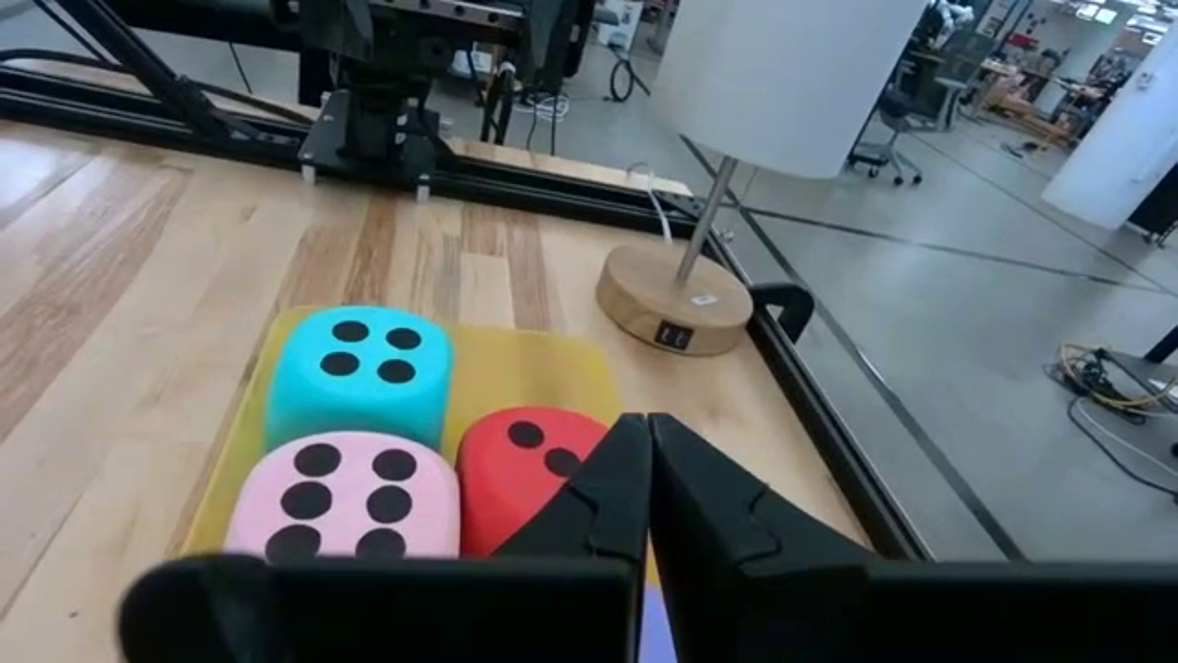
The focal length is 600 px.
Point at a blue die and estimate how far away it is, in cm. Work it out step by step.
Position in the image: (365, 361)
Opposite edges: (273, 380), (450, 376)
Apparent size = sqrt((450 - 273)**2 + (380 - 376)**2) = 177 px
Physical size ~ 7.8 cm
Distance = focal length * physical size / apparent size = 600 * 7.8 / 177 = 26.4 cm
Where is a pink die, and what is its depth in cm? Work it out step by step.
Position in the image: (350, 494)
Opposite edges: (238, 500), (457, 491)
Apparent size = sqrt((457 - 238)**2 + (500 - 491)**2) = 219 px
Physical size ~ 7.8 cm
Distance = focal length * physical size / apparent size = 600 * 7.8 / 219 = 21.4 cm
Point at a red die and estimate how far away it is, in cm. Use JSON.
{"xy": [525, 448], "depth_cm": 26.7}
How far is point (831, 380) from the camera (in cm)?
215.5
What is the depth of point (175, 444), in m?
0.31
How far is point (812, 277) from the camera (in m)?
2.83
